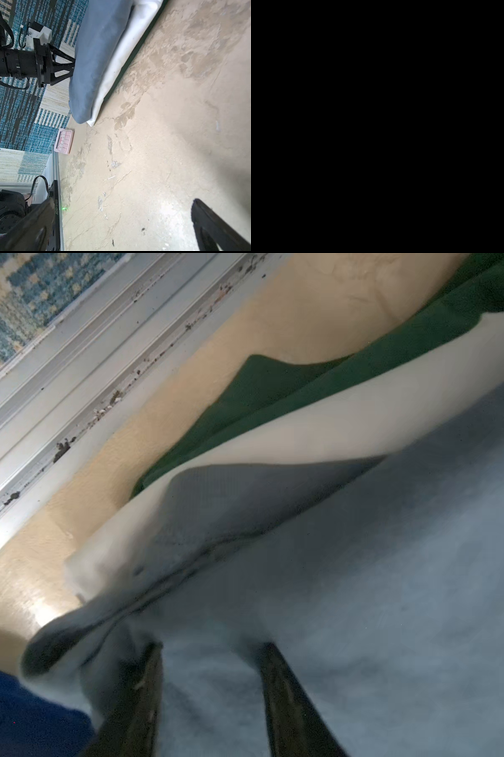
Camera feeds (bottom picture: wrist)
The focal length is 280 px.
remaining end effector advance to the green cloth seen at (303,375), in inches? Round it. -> 4 in.
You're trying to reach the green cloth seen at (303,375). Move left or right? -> Right.
